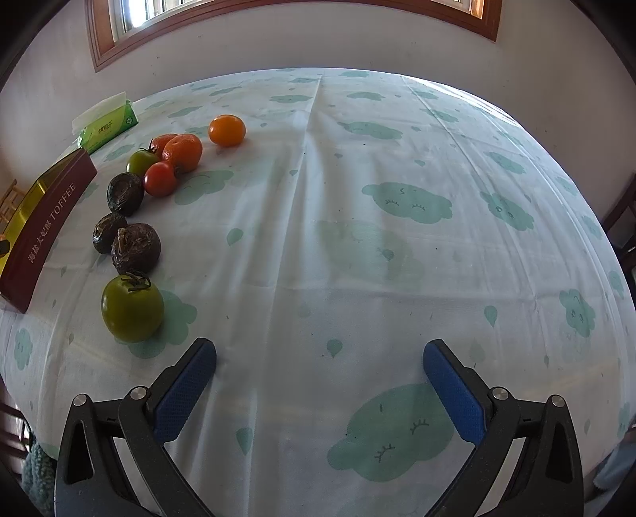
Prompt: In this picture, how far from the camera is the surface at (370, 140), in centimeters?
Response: 22.3 centimeters.

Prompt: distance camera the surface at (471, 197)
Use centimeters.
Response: 18.0 centimeters.

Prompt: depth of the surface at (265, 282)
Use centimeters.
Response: 13.3 centimeters.

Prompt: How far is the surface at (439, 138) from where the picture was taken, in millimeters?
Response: 240 millimeters.

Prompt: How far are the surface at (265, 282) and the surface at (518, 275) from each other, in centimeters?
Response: 17.8 centimeters.

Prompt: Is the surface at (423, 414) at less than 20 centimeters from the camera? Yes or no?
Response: Yes.

